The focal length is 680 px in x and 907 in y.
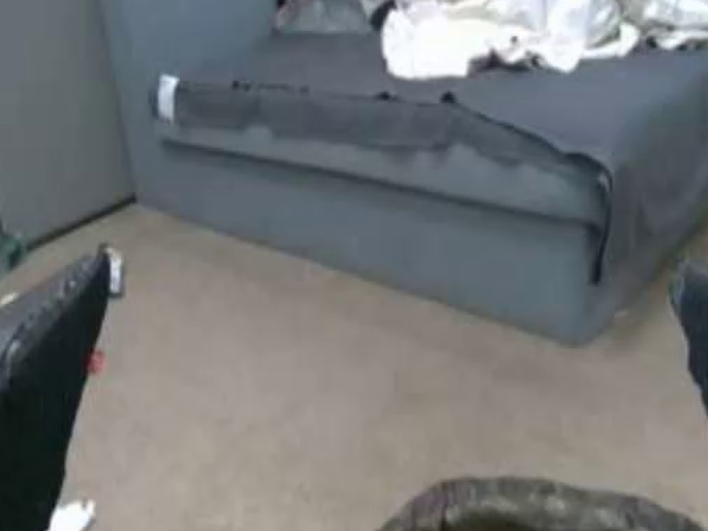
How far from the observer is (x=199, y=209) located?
5.885 ft

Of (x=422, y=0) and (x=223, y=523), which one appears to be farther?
(x=422, y=0)

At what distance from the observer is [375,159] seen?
1284 millimetres

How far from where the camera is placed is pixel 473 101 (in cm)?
117.5

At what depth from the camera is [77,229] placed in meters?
1.94

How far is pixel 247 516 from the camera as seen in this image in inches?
36.18

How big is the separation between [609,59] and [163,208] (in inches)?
47.30

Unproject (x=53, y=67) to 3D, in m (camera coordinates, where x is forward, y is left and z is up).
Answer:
(1.827, 0.819, 0.404)

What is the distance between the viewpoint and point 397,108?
47.98 inches

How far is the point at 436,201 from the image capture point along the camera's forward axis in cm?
123.6

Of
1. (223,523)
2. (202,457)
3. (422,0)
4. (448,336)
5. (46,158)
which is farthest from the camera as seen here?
(46,158)

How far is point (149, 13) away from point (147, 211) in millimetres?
435

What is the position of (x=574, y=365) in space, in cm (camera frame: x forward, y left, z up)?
(110.4, -34.8, -12.0)

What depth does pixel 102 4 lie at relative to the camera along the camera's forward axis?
6.020 ft

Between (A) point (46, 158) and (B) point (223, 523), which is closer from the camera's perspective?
(B) point (223, 523)

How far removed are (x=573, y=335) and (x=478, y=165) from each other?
257mm

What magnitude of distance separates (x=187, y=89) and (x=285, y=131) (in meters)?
0.34

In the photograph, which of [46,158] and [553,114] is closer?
[553,114]

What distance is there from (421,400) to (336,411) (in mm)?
134

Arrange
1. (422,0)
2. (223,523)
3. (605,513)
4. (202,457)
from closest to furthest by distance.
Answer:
(605,513)
(223,523)
(202,457)
(422,0)

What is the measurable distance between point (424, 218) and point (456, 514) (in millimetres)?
812

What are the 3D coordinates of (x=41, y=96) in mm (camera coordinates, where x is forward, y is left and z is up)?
(1815, 849, 343)

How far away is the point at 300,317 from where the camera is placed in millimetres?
1344
